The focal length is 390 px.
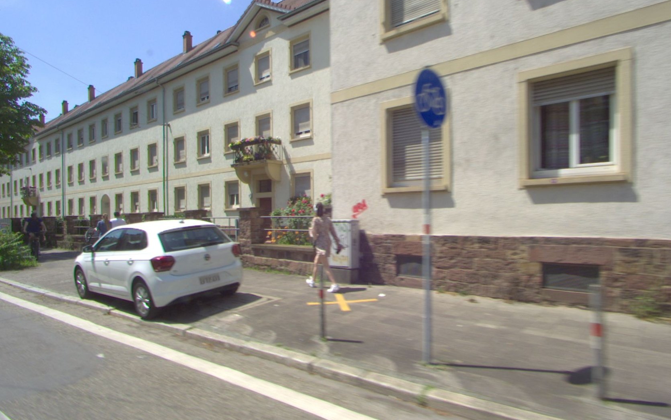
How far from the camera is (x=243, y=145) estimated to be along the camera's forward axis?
19243 millimetres

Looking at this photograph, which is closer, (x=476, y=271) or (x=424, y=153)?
(x=476, y=271)

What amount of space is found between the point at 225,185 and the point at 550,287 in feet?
61.1

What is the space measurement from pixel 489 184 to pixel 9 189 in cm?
6548

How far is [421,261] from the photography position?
7515 millimetres

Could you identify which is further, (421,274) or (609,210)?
(421,274)

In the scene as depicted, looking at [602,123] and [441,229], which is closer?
[602,123]

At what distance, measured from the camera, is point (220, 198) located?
875 inches

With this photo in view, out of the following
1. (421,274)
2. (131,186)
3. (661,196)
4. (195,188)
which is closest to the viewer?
(661,196)

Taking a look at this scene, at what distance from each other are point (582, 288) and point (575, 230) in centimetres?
85

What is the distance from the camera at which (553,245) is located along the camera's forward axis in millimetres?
5967

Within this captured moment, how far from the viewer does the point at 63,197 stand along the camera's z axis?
3958cm

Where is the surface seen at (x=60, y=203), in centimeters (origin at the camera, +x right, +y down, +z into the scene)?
(-2775, -56, 4079)

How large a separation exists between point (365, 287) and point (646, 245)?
4509 mm

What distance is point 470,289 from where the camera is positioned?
6.77 m

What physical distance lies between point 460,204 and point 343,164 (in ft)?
9.24

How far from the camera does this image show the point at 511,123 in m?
6.42

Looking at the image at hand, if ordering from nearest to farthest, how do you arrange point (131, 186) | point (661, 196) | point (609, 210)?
1. point (661, 196)
2. point (609, 210)
3. point (131, 186)

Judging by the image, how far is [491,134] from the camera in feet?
21.7

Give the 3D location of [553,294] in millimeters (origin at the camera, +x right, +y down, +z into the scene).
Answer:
(3344, 1246, 5923)

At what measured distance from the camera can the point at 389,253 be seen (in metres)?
7.88

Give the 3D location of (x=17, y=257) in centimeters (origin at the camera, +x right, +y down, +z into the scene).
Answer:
(-995, 142, 1267)

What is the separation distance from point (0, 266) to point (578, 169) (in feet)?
51.7
